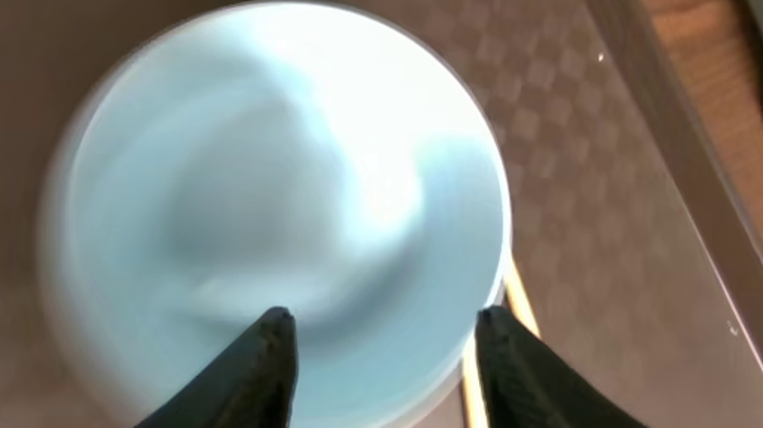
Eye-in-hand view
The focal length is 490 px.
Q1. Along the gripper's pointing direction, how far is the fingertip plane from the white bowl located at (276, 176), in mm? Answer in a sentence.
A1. The fingertips would come level with the white bowl located at (276, 176) after a forward move of 84 mm.

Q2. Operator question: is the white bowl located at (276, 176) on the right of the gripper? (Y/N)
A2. N

